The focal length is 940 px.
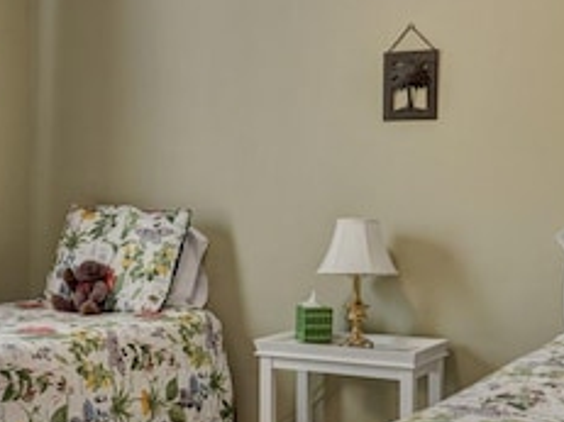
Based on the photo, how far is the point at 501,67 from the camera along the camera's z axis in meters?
3.22

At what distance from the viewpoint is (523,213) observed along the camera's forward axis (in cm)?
317

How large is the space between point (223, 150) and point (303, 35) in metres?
0.55

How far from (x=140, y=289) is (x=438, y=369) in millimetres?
1133

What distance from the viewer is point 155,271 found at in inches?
140

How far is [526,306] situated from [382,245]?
1.69 ft

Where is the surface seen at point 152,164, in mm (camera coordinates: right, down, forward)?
(-539, -193, 3889)

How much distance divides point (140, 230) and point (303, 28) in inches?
39.6

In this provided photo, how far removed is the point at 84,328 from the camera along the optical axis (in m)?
3.06

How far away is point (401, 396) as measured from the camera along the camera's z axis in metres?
3.01

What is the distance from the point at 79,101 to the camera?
13.3ft

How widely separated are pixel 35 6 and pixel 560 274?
253cm

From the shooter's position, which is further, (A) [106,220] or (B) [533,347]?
(A) [106,220]

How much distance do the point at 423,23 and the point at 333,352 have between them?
120cm

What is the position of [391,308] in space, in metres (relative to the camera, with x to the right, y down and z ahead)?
(0.39, 0.35, 3.42)

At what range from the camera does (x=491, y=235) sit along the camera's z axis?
3.23 m

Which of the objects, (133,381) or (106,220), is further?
(106,220)

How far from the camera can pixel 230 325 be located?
3724 mm

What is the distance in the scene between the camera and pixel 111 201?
397 cm

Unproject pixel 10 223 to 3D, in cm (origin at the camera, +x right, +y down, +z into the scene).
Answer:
(-119, 5, 409)
